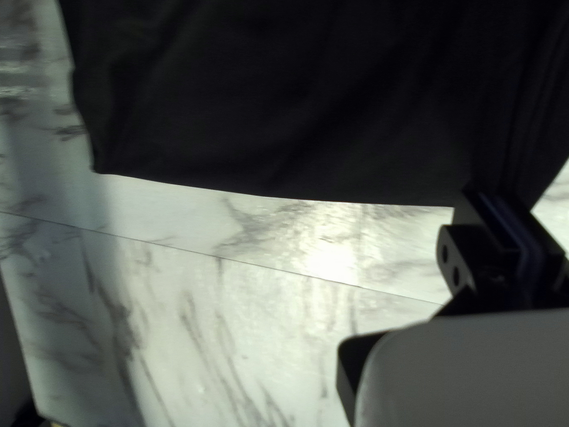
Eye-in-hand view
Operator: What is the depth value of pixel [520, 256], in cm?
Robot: 11.2 centimeters.
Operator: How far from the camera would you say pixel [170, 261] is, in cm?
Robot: 40.9 centimeters.
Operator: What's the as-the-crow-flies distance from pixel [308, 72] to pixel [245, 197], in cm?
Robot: 11.1 centimeters.
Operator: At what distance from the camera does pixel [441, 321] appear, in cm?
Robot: 7.5 centimeters.
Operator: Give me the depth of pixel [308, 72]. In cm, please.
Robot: 28.9 centimeters.
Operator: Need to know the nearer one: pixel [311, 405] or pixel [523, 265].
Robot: Pixel [523, 265].
